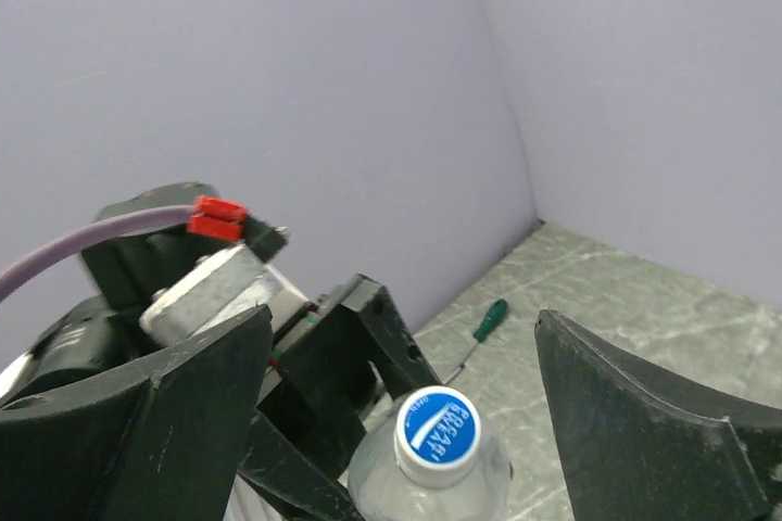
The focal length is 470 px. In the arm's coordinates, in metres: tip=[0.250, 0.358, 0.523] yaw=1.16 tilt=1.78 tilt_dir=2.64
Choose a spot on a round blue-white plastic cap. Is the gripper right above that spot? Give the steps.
Round blue-white plastic cap: pixel (438, 428)
Going straight down, the gripper lands at: (439, 383)
Error right in the image: about -0.003 m
Error up in the image: about -0.016 m
Image right, in the arm's axes = (cos(yaw), sin(yaw)) = (cos(1.16), sin(1.16)) = (0.399, 0.917)
Image up, in the arm's axes = (-sin(yaw), cos(yaw)) = (-0.917, 0.399)
Move = error right * image right + error up * image up = -0.003 * (0.399, 0.917) + (-0.016) * (-0.917, 0.399) = (0.013, -0.009) m
Target = tip + move = (0.250, 0.358) + (0.013, -0.009) = (0.263, 0.349) m
Length of the move = sqrt(0.013^2 + (-0.009)^2) = 0.016 m
Lined up (within 0.02 m)? 0.016 < 0.02, so yes
